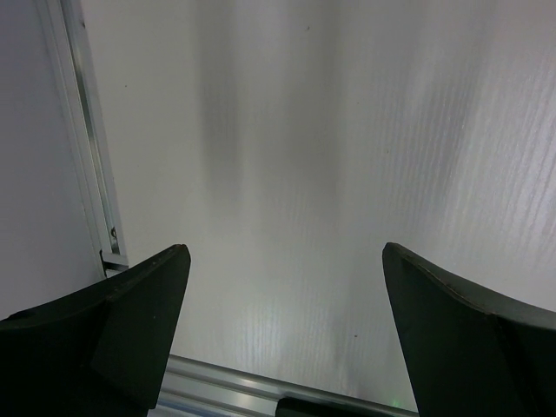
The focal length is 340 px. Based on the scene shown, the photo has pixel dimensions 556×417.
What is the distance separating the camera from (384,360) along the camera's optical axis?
0.245 meters

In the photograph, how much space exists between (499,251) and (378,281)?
7.2cm

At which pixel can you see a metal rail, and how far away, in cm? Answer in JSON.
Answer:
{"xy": [226, 387], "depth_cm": 29.9}

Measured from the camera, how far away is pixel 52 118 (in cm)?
23.1

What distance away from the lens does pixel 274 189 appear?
0.688 ft

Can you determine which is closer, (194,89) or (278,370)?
(194,89)

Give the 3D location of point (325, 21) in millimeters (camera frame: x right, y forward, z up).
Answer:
(21, 165, 92)

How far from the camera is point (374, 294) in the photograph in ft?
0.734

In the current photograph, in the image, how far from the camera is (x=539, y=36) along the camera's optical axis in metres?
0.148

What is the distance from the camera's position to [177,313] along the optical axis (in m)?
0.134

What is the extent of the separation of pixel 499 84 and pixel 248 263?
0.178 metres

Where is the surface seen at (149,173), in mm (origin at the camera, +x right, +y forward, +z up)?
(-89, 227, 24)

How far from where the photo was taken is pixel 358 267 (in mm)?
218

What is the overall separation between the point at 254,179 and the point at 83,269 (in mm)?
192

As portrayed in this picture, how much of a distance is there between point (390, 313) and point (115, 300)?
0.187m

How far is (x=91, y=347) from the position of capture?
77mm

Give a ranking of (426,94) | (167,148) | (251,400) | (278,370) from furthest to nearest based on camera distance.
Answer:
1. (251,400)
2. (278,370)
3. (167,148)
4. (426,94)

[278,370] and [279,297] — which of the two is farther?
[278,370]
